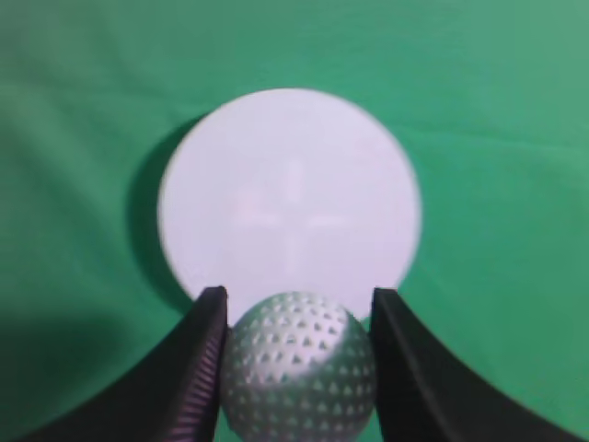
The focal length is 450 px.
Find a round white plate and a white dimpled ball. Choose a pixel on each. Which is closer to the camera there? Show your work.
Round white plate: at (288, 198), depth ~ 21.3 cm
White dimpled ball: at (300, 363), depth ~ 9.7 cm
Comparison: 9.7 < 21.3
Closer to the camera: white dimpled ball
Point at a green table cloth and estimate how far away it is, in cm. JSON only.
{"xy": [497, 139], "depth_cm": 21.3}
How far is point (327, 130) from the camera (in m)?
0.21
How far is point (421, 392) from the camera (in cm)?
7.4
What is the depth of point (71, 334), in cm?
23.4
